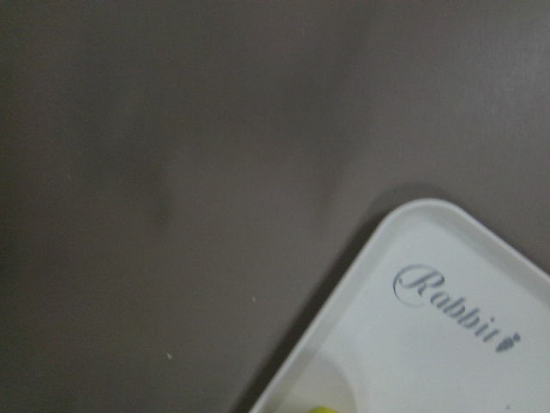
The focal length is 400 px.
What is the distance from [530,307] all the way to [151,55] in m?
0.274

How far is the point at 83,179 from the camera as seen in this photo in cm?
23.5

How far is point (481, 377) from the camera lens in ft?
0.812

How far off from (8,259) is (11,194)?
0.128 feet

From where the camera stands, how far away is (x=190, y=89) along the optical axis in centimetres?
23.3

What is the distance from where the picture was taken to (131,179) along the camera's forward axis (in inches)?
9.28

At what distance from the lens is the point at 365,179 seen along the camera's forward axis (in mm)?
239

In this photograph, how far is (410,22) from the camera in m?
0.233

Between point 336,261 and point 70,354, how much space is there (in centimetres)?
17.1

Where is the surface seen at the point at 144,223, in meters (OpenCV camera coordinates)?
(-0.078, 0.009, 0.238)

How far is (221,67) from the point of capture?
9.15 inches

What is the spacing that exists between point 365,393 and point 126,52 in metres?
0.249

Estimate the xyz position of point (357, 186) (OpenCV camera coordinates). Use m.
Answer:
(0.049, -0.014, 0.239)

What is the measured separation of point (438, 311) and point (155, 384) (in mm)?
178

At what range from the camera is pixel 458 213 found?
22.7cm

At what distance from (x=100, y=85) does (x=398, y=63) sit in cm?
17.4

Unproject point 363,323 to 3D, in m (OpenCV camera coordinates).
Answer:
(0.054, 0.069, 0.243)

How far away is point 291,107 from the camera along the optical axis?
0.771ft
